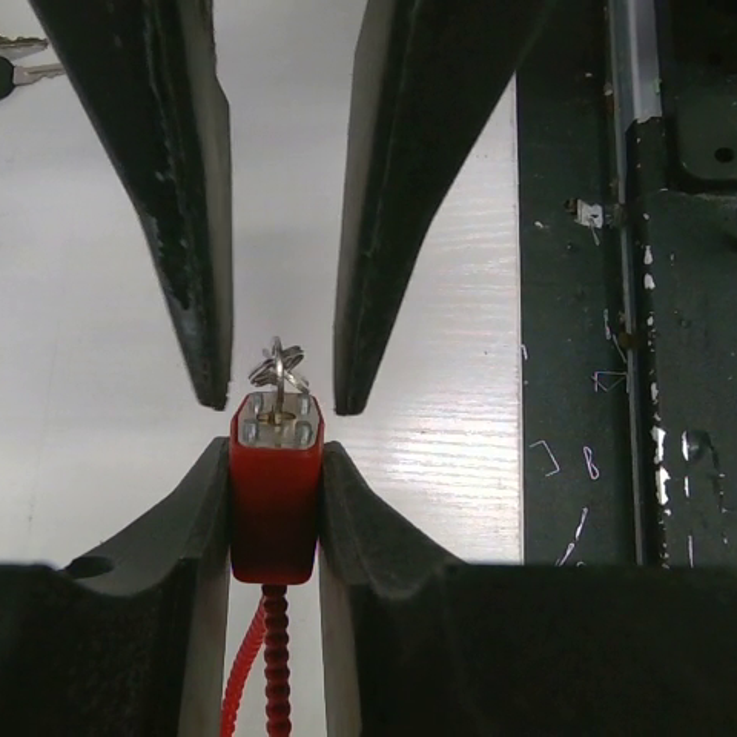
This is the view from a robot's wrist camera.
> What about the silver key located at (x=26, y=76), within 40 centimetres of the jaw tips?
Yes.
